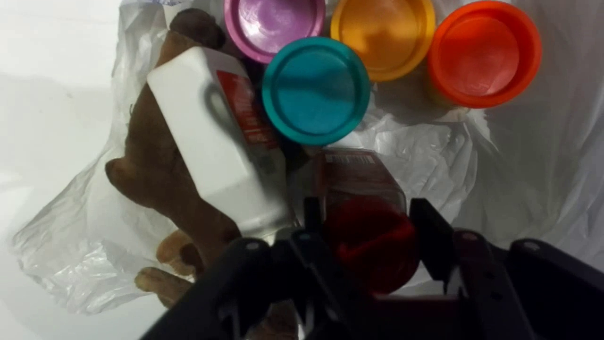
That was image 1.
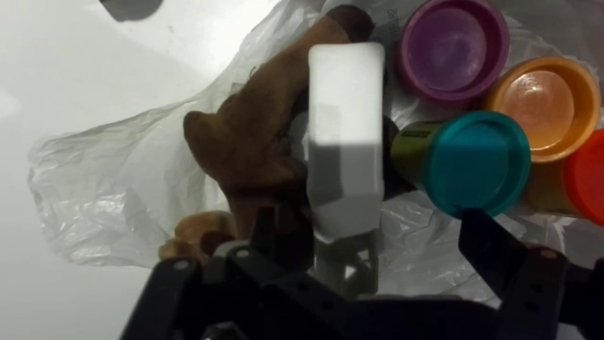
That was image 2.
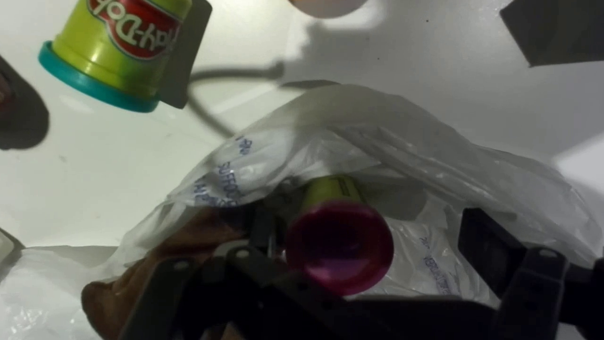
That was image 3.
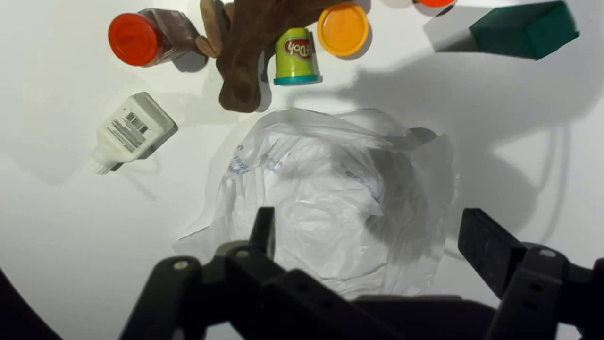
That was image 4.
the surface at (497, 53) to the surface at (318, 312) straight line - 0.37m.
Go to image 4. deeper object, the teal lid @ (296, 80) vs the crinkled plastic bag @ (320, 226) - The crinkled plastic bag.
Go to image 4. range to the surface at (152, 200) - 0.50m.
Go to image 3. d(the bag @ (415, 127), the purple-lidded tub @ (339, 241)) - 0.06m.
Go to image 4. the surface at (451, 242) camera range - 0.50m.
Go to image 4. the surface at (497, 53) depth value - 0.35m.
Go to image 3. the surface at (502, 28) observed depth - 0.17m.
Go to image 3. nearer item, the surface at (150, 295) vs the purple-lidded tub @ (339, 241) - The surface at (150, 295).
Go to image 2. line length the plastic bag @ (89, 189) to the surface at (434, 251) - 0.24m.
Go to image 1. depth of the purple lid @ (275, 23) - 0.18m.
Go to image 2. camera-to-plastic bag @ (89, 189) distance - 0.23m.
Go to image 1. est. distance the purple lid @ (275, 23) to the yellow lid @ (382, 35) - 0.05m.
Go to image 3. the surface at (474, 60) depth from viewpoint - 0.18m.
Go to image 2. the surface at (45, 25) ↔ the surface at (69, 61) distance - 0.03m.
